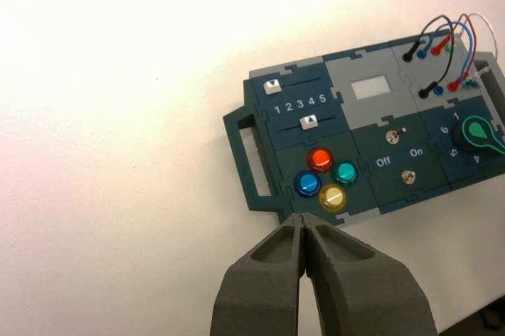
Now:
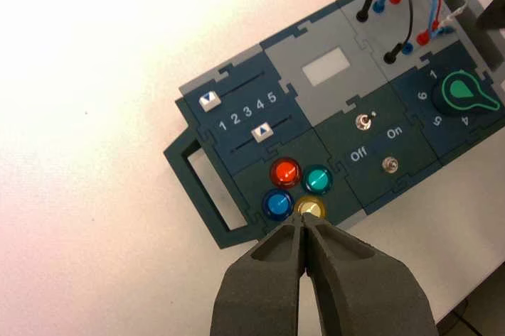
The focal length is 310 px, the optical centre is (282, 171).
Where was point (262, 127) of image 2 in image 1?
[311, 117]
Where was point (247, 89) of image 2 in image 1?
[304, 86]
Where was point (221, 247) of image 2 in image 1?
[250, 209]
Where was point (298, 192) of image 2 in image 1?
[327, 178]
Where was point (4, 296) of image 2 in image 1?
[36, 212]
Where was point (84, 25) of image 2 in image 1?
[177, 12]
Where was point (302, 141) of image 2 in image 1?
[339, 138]
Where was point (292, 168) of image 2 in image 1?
[326, 157]
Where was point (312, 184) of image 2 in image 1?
[340, 174]
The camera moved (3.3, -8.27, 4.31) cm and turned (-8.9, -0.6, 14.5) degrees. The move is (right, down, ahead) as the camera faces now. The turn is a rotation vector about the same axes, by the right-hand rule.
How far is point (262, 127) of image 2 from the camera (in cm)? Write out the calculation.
Same point in image 1: (311, 117)
Lens distortion: small
Without the rotation = (311, 117) rotated by (8.9, 0.6, -14.5) degrees = (294, 60)
Shift in y = 60 - 127 = -67 px
Pixels from centre = 60 - 171 = -111 px
Depth = (focal length * move down - pixels from centre * move ahead) / shift = (310 * (-8.27) - (-111) * 4.31) / (-67) = (-2563.7 - (-478.41)) / (-67) = -2085.29 / (-67) = 31.1 cm
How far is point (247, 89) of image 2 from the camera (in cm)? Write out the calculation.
Same point in image 1: (304, 86)
Lens distortion: small
Without the rotation = (304, 86) rotated by (8.9, 0.6, -14.5) degrees = (279, 28)
Shift in y = 28 - 89 = -61 px
Pixels from centre = 28 - 171 = -143 px
Depth = (focal length * move down - pixels from centre * move ahead) / shift = (310 * (-8.27) - (-143) * 4.31) / (-61) = (-2563.7 - (-616.33)) / (-61) = -1947.37 / (-61) = 31.9 cm
